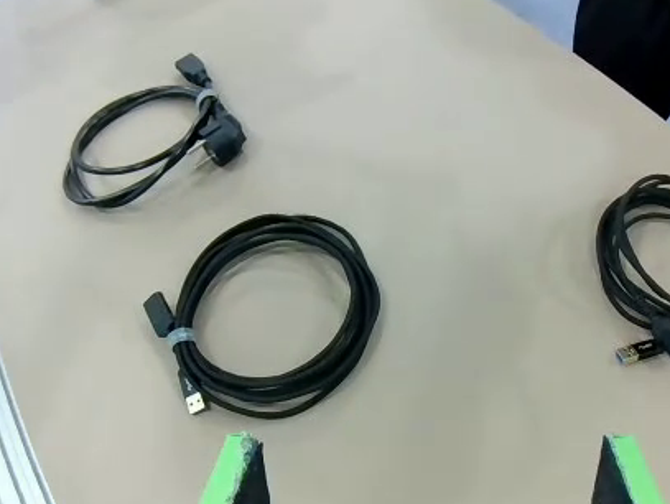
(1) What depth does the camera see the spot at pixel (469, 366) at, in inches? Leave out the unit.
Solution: 15.1
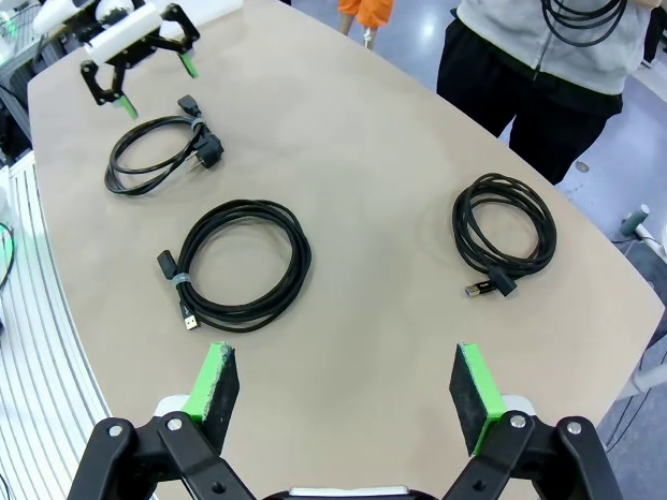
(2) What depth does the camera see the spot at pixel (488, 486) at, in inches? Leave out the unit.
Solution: 2.8
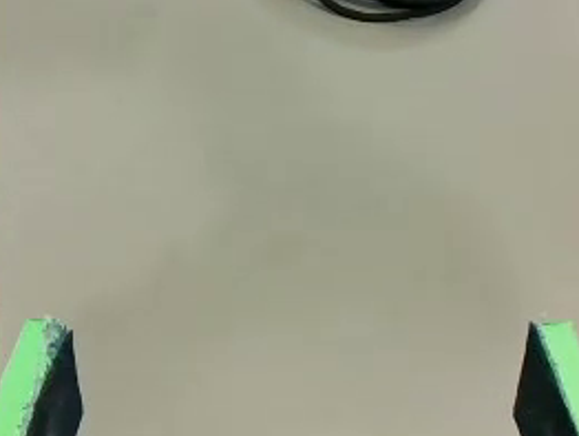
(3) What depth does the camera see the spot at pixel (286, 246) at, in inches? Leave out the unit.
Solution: 13.0
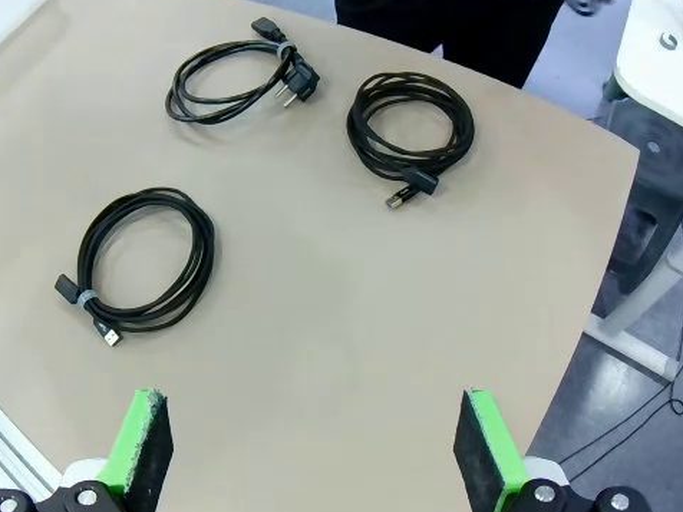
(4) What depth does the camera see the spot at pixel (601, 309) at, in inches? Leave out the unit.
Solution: 52.9
